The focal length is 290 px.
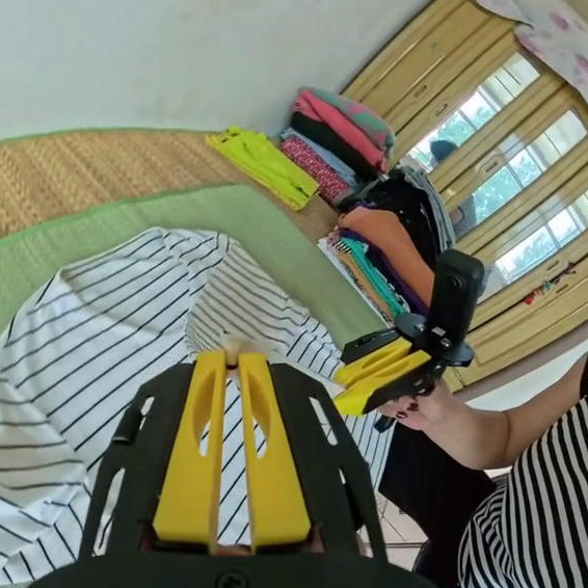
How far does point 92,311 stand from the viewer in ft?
0.864

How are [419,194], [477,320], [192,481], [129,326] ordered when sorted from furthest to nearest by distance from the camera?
1. [477,320]
2. [419,194]
3. [129,326]
4. [192,481]

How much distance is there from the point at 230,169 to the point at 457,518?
2.978ft

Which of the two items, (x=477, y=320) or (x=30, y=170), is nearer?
(x=30, y=170)

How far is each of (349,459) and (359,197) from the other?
1.057 metres

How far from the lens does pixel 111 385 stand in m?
0.234

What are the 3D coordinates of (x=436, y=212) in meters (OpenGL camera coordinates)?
(0.463, 0.277, -0.899)

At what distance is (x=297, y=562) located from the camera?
0.041 m

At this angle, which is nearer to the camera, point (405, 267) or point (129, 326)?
point (129, 326)

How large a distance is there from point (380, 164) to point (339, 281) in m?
0.570

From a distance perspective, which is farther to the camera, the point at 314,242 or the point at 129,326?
the point at 314,242

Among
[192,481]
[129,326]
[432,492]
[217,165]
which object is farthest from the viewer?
[217,165]

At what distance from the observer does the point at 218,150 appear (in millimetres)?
738

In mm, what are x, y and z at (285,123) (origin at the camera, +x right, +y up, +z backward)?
(-8, 678, -1082)

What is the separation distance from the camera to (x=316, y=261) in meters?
0.688

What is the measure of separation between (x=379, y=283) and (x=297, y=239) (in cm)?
22.3

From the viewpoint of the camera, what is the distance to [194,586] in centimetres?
3.2

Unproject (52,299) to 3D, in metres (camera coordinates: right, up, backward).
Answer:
(-0.244, 0.008, -0.234)

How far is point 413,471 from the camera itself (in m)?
0.473

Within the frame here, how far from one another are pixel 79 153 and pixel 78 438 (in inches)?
18.74

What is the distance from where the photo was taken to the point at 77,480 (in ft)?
0.514

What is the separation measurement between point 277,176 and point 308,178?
7.28 inches

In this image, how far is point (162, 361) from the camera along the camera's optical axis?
291mm
